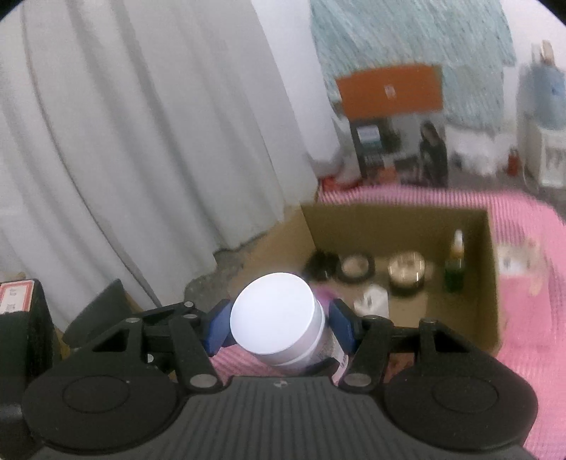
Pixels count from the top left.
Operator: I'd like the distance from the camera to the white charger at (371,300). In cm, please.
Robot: 30.1 cm
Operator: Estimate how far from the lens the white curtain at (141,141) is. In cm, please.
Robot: 93.9 cm
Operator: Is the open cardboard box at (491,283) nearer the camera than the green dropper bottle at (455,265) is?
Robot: yes
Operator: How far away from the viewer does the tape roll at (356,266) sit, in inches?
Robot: 16.1 in
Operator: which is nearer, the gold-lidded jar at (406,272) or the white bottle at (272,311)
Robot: the white bottle
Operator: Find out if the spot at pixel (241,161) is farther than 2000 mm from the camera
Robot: no
